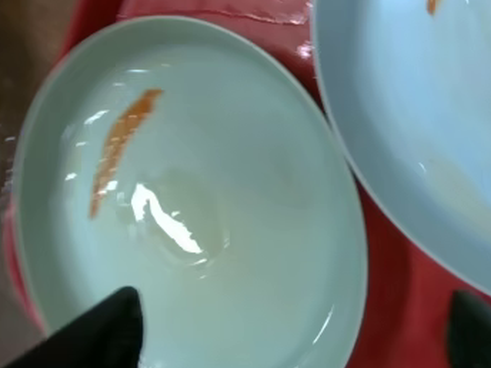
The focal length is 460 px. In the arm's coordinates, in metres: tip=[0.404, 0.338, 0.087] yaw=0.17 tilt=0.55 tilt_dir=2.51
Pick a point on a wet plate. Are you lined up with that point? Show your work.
Wet plate: pixel (186, 196)
Going straight down, the gripper lands at: (386, 221)
Offset right in the image ≈ -0.095 m
Offset up in the image ≈ 0.003 m
Image right, in the arm's axes = (cos(yaw), sin(yaw)) = (cos(0.17), sin(0.17)) = (0.986, 0.169)
Image up, in the arm's axes = (-sin(yaw), cos(yaw)) = (-0.169, 0.986)
Move = offset right × image right + offset up × image up = -0.095 × (0.986, 0.169) + 0.003 × (-0.169, 0.986) = (-0.094, -0.013) m
Target = tip + move = (0.404, 0.338) + (-0.094, -0.013) = (0.310, 0.325) m
Distance to move = √((-0.094)² + (-0.013)²) = 0.095 m
Lined up (within 0.02 m)? 0.095 ≥ 0.02, so no
